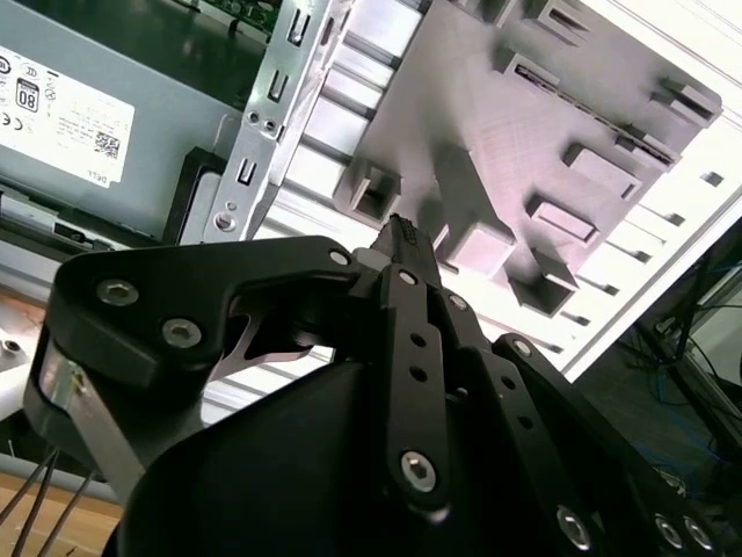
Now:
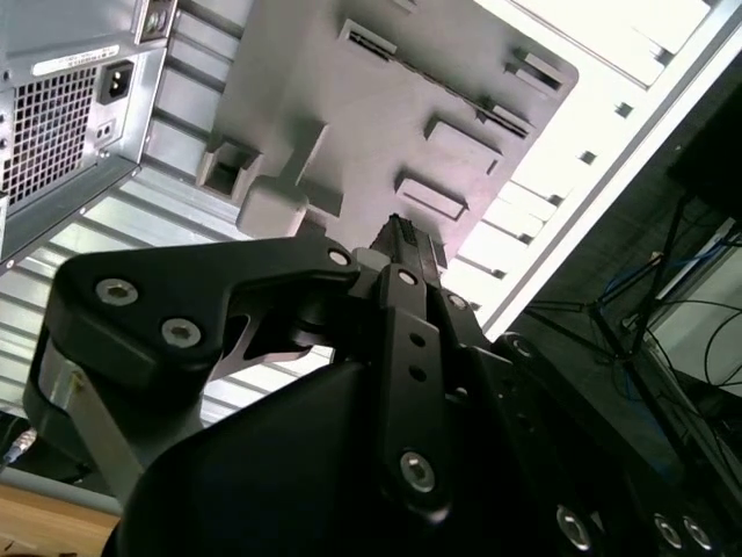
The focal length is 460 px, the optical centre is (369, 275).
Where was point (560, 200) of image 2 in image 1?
[681, 220]
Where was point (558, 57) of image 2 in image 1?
[705, 87]
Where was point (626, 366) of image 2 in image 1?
[670, 371]
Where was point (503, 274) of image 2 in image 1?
[616, 290]
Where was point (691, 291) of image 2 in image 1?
[729, 296]
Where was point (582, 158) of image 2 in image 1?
[707, 179]
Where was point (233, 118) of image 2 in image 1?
[377, 144]
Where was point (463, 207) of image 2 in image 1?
[593, 228]
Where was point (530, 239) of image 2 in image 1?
[647, 257]
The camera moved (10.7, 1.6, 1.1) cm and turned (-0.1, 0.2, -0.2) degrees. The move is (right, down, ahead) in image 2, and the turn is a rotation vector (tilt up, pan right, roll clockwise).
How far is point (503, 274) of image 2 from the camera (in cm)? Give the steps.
In image 1: (616, 290)
Lens distortion: small
Corrected for the turn = (616, 290) rotated by (0.1, -0.2, 0.2) degrees = (614, 290)
Shift in x = 614 - 503 = 111 px
Pixels from centre = 614 - 369 = 245 px
Depth = (focal length * move right - pixels from centre * move ahead) / shift = (460 * 10.7 - 245 * 1.1) / 111 = (4922 - 269.5) / 111 = 4652.5 / 111 = 41.9 cm
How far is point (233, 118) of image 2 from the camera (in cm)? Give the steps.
In image 1: (377, 144)
Lens distortion: small
Corrected for the turn = (377, 144) rotated by (0.1, -0.2, 0.2) degrees = (376, 143)
Shift in x = 376 - 233 = 143 px
Pixels from centre = 376 - 369 = 7 px
Depth = (focal length * move right - pixels from centre * move ahead) / shift = (460 * 10.7 - 7 * 1.1) / 143 = (4922 - 7.7) / 143 = 4914.3 / 143 = 34.4 cm
